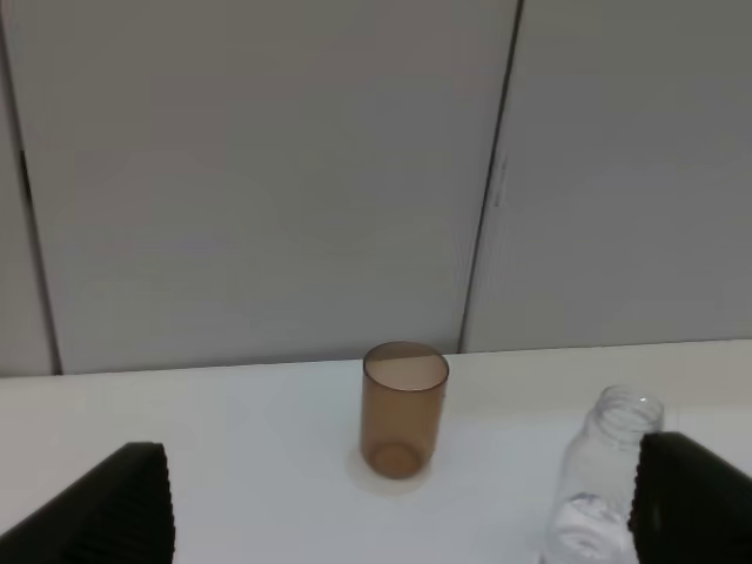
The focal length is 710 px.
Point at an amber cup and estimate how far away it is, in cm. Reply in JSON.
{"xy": [404, 409], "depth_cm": 53.5}
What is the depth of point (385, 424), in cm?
54.6
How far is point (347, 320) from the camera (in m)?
0.70
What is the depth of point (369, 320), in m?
0.70
